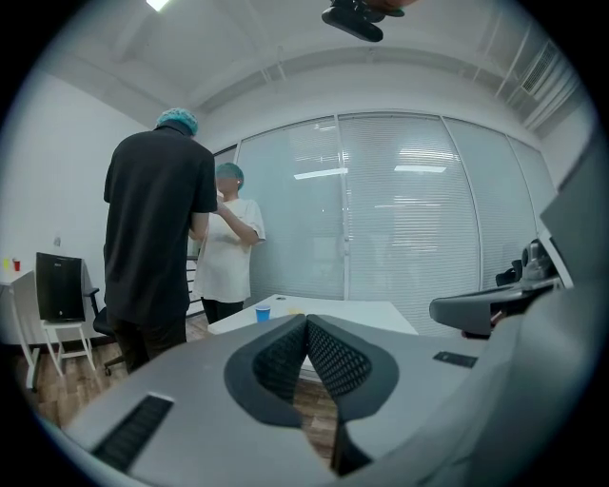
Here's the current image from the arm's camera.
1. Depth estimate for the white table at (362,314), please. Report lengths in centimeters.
63.7 centimeters
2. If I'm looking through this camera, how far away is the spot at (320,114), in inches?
44.6 inches
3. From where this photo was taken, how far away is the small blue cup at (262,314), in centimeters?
52.7 centimeters
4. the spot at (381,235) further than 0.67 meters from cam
yes
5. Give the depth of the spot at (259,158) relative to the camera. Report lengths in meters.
1.286 meters
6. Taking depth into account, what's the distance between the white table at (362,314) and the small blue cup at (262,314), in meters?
0.476 meters
